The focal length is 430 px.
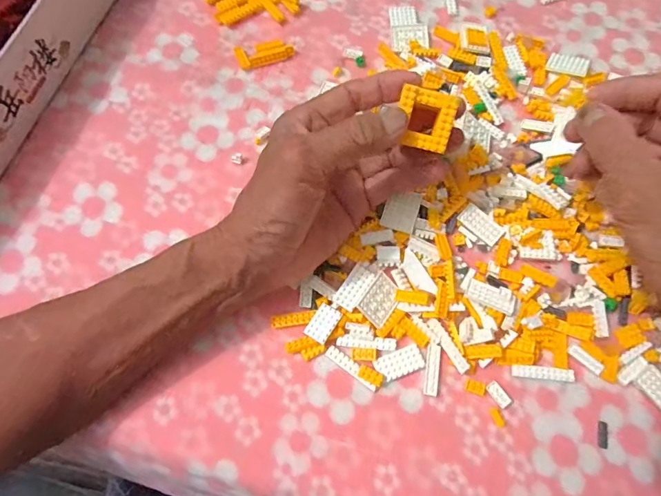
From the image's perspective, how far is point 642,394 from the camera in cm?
27.6

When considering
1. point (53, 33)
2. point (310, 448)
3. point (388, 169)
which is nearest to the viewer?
point (310, 448)

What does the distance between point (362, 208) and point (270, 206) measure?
86mm

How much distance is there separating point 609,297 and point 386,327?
156mm

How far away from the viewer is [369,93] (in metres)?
0.271

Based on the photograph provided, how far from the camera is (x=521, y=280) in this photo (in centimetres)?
30.1

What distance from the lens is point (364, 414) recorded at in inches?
10.77

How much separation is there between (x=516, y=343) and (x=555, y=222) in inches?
3.77

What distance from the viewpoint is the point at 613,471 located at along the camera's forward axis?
26.4 centimetres

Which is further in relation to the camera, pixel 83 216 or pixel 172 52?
pixel 172 52

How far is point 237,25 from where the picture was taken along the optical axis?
1.270ft

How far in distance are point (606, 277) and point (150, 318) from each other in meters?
0.300

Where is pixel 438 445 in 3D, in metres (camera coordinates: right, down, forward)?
(0.067, 0.123, 0.268)

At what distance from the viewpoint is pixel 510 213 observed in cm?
31.2

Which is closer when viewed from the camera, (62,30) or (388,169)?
(388,169)

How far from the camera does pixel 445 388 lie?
0.919 feet

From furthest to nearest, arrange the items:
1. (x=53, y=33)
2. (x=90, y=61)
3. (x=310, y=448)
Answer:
(x=90, y=61)
(x=53, y=33)
(x=310, y=448)

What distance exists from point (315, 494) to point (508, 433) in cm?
12.5

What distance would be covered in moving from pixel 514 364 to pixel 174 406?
0.730ft

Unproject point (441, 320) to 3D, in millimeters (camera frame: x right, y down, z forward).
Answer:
(75, 49, 289)

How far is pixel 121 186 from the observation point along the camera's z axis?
332 millimetres

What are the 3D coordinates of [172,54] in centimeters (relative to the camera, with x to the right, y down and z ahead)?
(-13.9, -17.0, 37.7)
